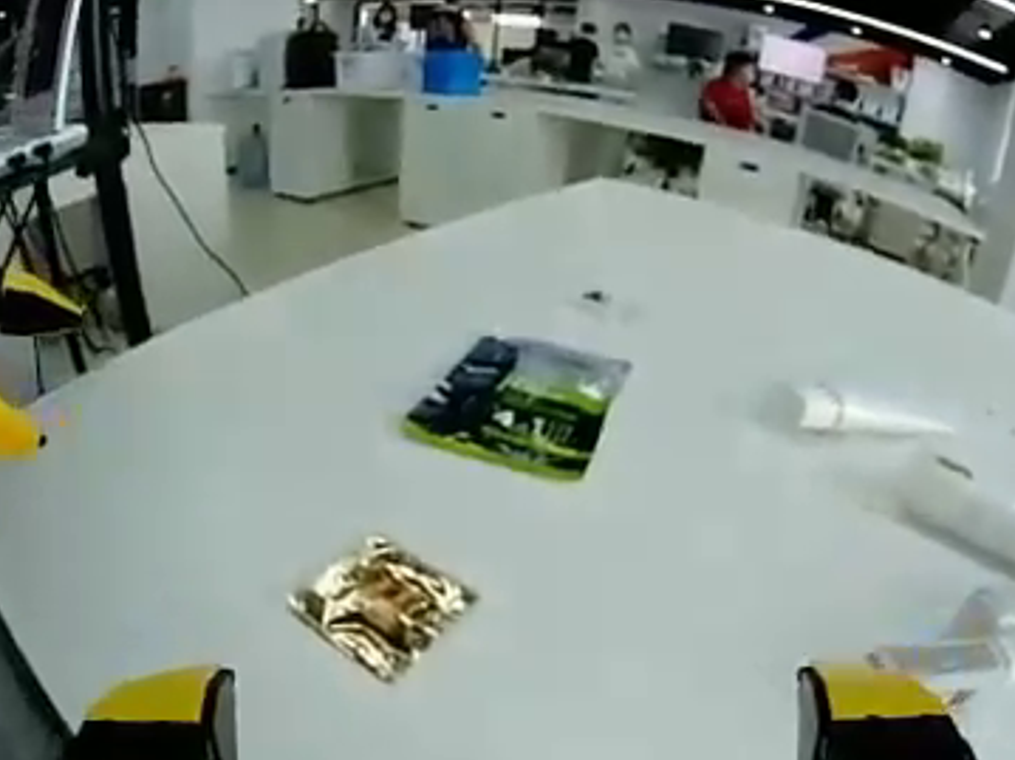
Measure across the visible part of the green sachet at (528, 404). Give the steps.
Real size ~ 11.6 cm
Opposite edges: (438, 382), (602, 423)
Size in pixels = sqrt((602 - 438)**2 + (423 - 382)**2) = 169 px
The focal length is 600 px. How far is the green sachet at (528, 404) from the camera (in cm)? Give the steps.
Distance from the camera = focal length * real size / size in pixels = 600 * 11.6 / 169 = 41.2 cm
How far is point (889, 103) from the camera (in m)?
4.400
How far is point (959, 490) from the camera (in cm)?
30.5
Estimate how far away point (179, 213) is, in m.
1.688
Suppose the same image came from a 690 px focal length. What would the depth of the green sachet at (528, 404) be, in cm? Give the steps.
Distance from the camera = focal length * real size / size in pixels = 690 * 11.6 / 169 = 47.4 cm
